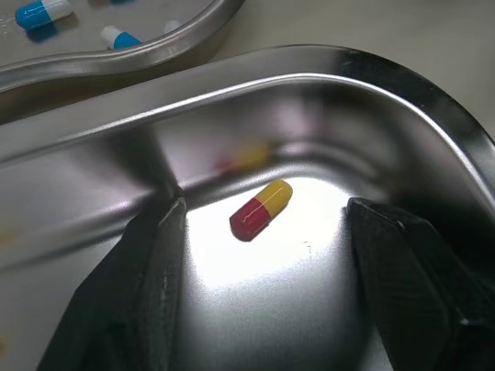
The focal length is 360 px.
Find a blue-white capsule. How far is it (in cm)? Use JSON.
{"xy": [39, 13], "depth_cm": 12.7}
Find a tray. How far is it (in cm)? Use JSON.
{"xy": [343, 124], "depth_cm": 10.1}
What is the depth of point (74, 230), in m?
0.10
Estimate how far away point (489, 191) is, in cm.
8.0
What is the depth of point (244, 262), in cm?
10.1
